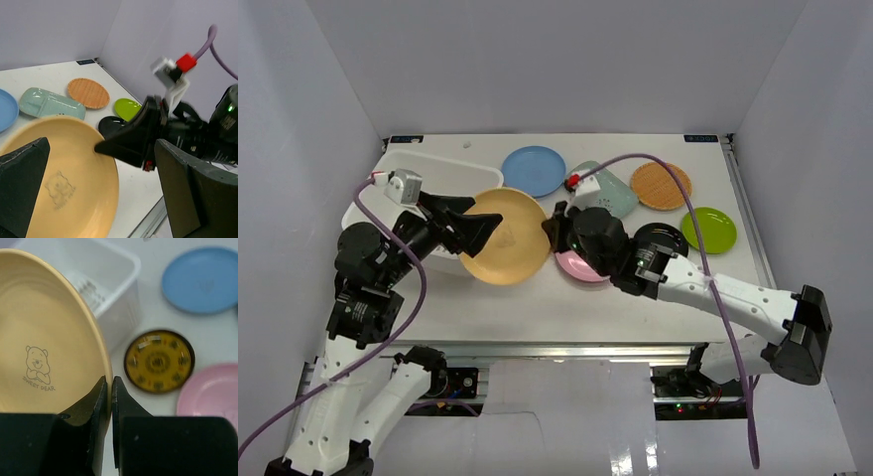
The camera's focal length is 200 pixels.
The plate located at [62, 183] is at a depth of 0.27 m.
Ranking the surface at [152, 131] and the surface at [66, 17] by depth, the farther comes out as the surface at [66, 17].
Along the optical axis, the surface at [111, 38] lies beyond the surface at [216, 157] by 0.71 m.
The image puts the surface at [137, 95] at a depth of 0.99 m.
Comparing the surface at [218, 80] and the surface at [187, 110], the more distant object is the surface at [218, 80].
